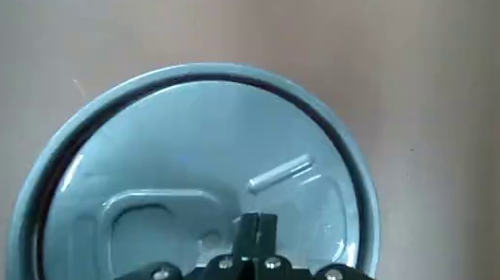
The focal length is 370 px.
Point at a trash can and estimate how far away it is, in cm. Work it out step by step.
Position in the image: (149, 176)
Opposite edges: (16, 204), (362, 158)
Size in the image = √((362 - 16)² + (204 - 158)²) = 349 px
Actual size ≈ 14.9 cm
Distance = focal length · actual size / size in the image = 370 · 14.9 / 349 = 15.8 cm
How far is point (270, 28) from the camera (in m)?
0.398
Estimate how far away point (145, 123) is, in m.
0.163
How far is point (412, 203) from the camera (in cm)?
42.7
